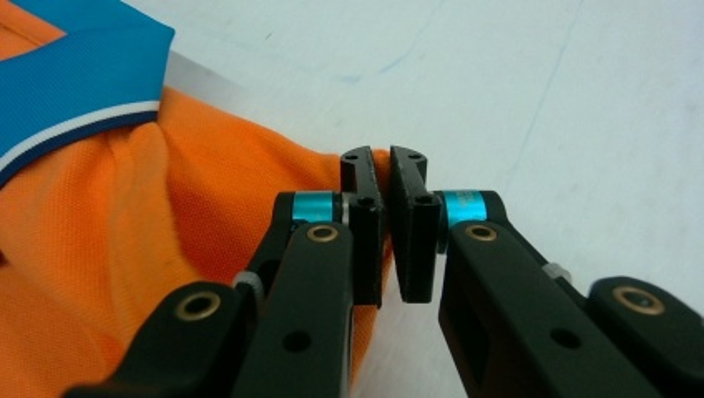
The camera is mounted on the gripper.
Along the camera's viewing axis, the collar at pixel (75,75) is 0.16 meters out.
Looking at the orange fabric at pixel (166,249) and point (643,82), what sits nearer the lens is the orange fabric at pixel (166,249).
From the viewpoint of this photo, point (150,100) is 0.16 meters away.
